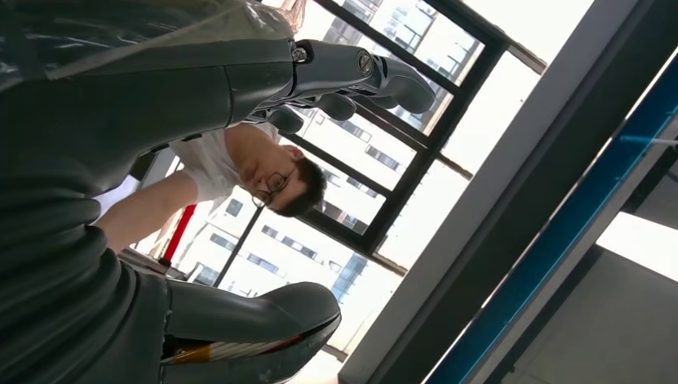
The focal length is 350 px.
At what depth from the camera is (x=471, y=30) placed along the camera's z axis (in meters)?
2.134

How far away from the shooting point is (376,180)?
2.299m

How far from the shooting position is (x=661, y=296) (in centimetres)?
129.9

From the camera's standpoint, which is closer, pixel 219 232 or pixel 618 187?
pixel 618 187

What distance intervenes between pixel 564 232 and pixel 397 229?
107.3 centimetres

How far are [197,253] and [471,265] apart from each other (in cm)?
179.7

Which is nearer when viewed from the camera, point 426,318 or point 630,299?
point 630,299

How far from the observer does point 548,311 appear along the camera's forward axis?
1579 millimetres

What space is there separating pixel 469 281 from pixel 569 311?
0.635 m

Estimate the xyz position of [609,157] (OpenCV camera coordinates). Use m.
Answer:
(1.088, -0.139, 1.403)

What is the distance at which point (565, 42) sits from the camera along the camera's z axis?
200.4 cm

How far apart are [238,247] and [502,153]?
1.786 m

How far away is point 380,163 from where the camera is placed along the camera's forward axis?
228.0cm

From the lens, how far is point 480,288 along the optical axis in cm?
212.6

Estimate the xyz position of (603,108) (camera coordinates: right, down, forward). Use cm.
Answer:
(150.4, -47.6, 198.4)

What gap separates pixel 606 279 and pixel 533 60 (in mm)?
1350

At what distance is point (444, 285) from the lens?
2181 millimetres

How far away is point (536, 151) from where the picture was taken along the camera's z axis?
6.808 feet

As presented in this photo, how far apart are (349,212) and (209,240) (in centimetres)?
98.0

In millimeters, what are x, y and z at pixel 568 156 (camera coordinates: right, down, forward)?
(1327, -205, 2021)
